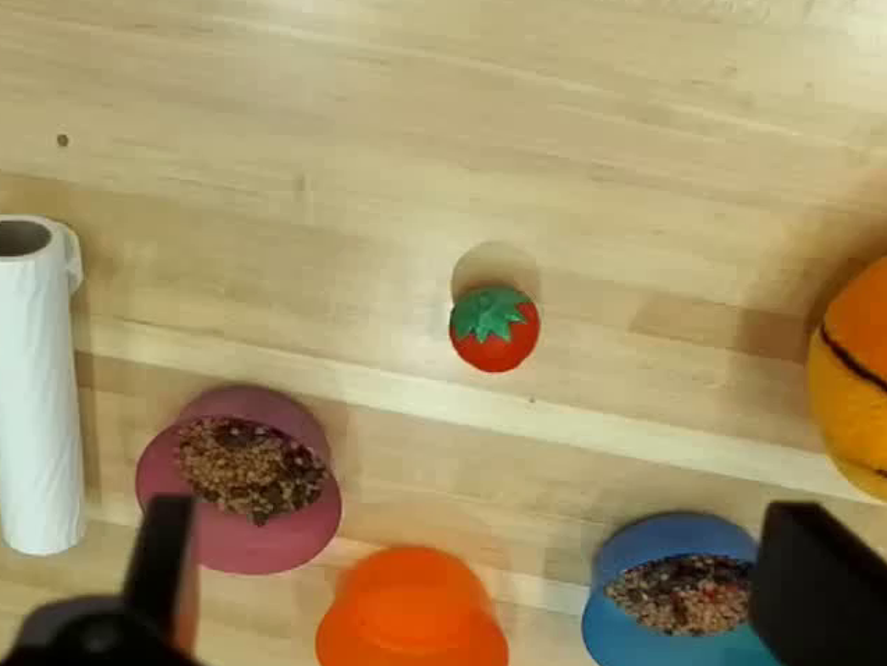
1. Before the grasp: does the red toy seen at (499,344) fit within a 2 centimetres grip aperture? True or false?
False
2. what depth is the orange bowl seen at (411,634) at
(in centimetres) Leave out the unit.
68
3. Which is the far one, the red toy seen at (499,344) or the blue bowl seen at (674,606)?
blue bowl
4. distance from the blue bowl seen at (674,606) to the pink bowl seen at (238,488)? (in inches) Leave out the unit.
11
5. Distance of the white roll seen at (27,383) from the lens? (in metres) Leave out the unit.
0.56
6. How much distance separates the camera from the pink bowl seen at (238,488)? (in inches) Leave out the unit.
24
